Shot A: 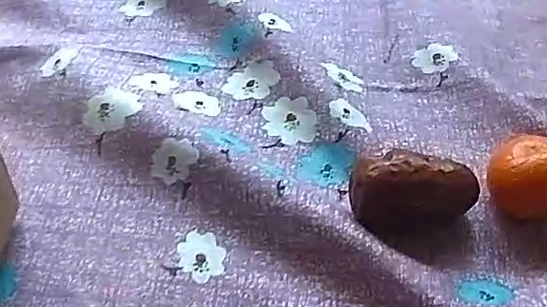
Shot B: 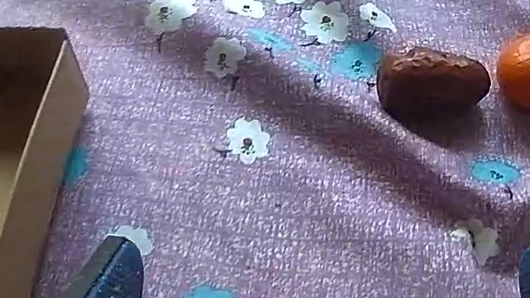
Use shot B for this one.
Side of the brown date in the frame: right.
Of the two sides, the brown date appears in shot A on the right.
